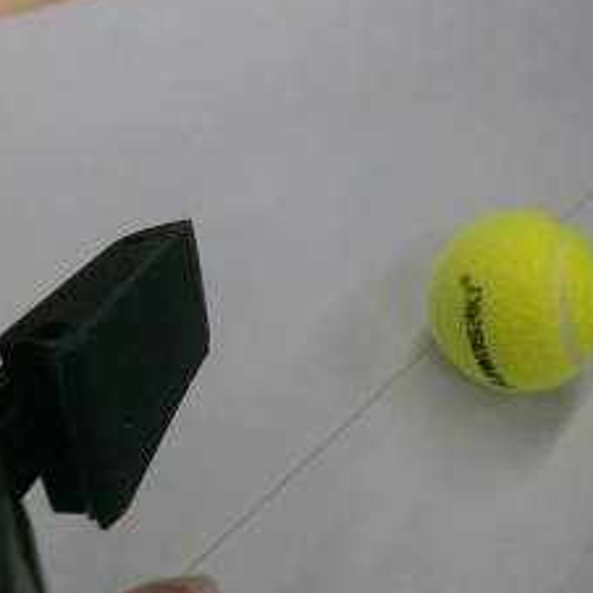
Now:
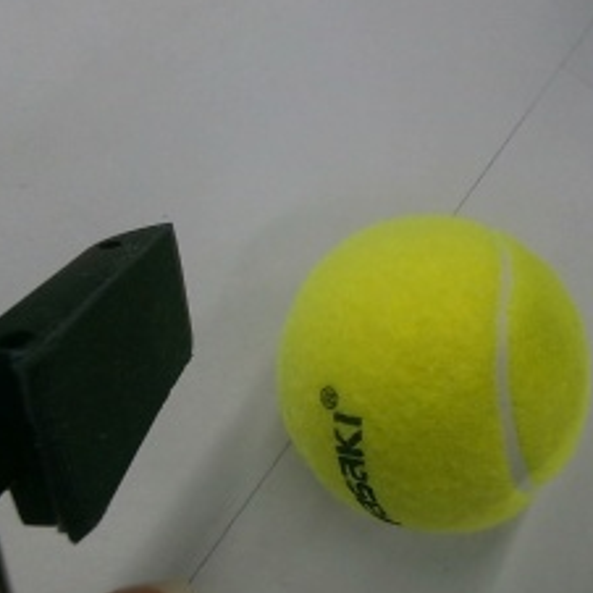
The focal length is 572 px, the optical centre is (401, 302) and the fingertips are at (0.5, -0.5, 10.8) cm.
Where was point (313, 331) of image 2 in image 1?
[457, 251]
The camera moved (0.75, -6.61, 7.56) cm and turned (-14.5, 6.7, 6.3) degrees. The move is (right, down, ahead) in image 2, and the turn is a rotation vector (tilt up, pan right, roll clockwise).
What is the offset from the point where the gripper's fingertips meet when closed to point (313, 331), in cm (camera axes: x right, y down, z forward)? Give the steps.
Same point in image 1: (457, 251)
Lens distortion: small
With the camera's turn undone = (457, 251) rotated by (14.5, -6.7, -6.3) degrees = (376, 97)
Disparity in y = 97 - 331 = -234 px
Pixels from centre = 97 - 302 = -205 px
Depth = (focal length × move down - pixels from centre × move ahead) / disparity = (572 × (-6.61) - (-205) × 7.56) / (-234) = (-3780.92 - (-1549.8)) / (-234) = -2231.12 / (-234) = 9.5 cm
Right of the camera = (x - centre x) × depth / focal length = (313 - 401) × 9.5 / 572 = -1.5 cm
Down from the camera = (y - centre y) × depth / focal length = (331 - 302) × 9.5 / 572 = 0.5 cm
From the fingertips = (right, down, depth) - fingertips = (-1.5, 0.5, 9.5) - (0.5, -0.5, 10.8) = (-2.0, 1.0, -1.3) cm
Between the fingers? yes
